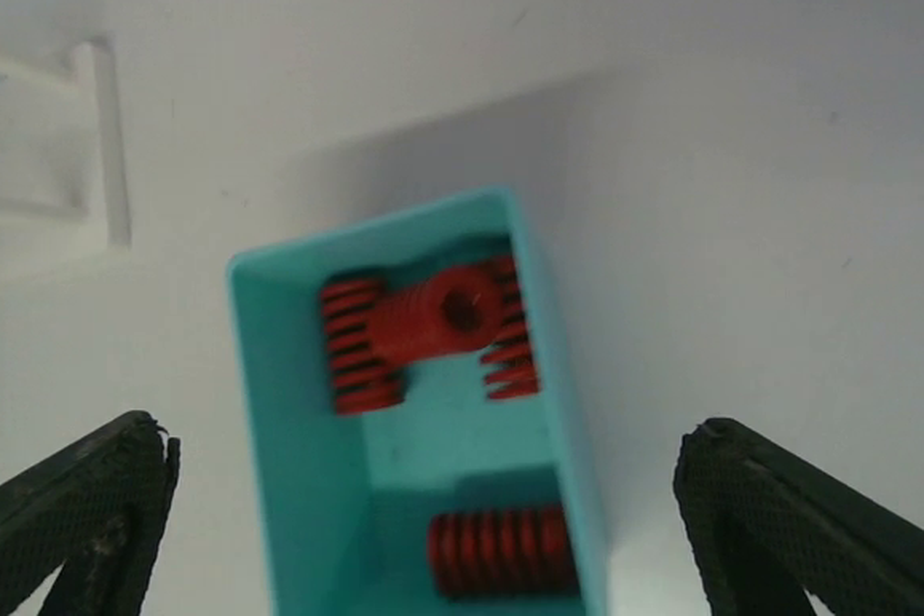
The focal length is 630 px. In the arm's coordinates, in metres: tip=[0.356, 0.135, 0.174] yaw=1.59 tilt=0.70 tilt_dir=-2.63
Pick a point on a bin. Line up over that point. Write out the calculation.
Bin: pixel (267, 457)
Going straight down, the gripper lands at: (557, 383)
Offset right in the image ≈ -0.100 m
Offset up in the image ≈ -0.026 m
Image right, in the arm's axes = (cos(yaw), sin(yaw)) = (cos(1.59), sin(1.59)) = (-0.019, 1.000)
Image up, in the arm's axes = (-sin(yaw), cos(yaw)) = (-1.000, -0.019)
Move = offset right × image right + offset up × image up = -0.100 × (-0.019, 1.000) + (-0.026) × (-1.000, -0.019) = (0.028, -0.100) m
New position = tip + move = (0.356, 0.135) + (0.028, -0.100) = (0.384, 0.035) m
Distance to move = √(0.028² + (-0.100)²) = 0.104 m
Already lined up (within 0.02 m)? 0.104 ≥ 0.02, so no
